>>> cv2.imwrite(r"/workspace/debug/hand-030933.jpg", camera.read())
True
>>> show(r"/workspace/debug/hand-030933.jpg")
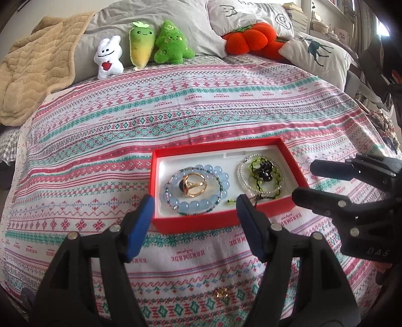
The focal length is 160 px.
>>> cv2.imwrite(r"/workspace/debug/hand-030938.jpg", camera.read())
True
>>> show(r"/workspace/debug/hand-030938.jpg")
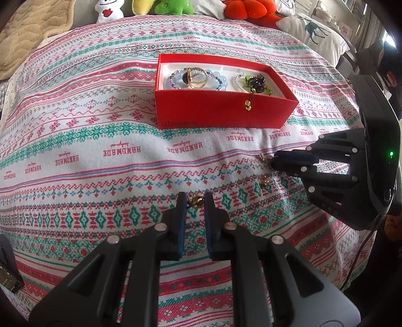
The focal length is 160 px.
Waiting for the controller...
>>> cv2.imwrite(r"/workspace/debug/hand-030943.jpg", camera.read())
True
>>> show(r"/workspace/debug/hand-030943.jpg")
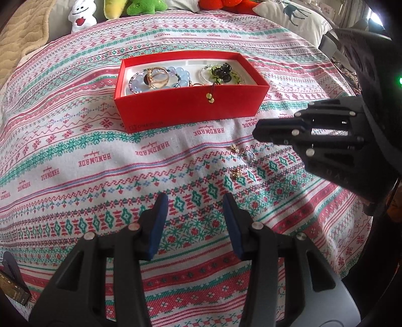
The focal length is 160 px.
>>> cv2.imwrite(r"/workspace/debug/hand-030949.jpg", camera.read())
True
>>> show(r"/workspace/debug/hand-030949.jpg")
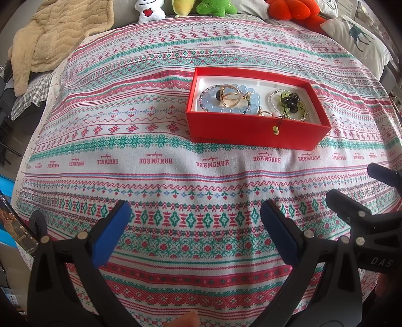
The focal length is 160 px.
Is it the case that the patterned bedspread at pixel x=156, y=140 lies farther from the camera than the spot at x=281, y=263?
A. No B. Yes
B
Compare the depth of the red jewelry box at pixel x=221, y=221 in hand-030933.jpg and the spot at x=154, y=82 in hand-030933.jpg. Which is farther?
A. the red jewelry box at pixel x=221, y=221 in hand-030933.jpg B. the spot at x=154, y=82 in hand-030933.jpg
B
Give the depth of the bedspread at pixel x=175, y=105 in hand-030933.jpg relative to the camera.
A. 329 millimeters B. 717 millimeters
A
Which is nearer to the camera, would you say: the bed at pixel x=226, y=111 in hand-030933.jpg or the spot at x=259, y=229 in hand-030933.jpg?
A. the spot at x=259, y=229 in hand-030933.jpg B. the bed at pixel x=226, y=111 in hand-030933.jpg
A
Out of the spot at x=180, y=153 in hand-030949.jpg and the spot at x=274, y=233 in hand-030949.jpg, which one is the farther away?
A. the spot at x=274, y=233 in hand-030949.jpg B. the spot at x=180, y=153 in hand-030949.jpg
B
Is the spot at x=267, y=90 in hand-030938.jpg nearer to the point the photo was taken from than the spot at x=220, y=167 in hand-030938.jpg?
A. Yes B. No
B
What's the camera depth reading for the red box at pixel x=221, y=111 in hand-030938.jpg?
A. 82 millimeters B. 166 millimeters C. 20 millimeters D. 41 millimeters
B
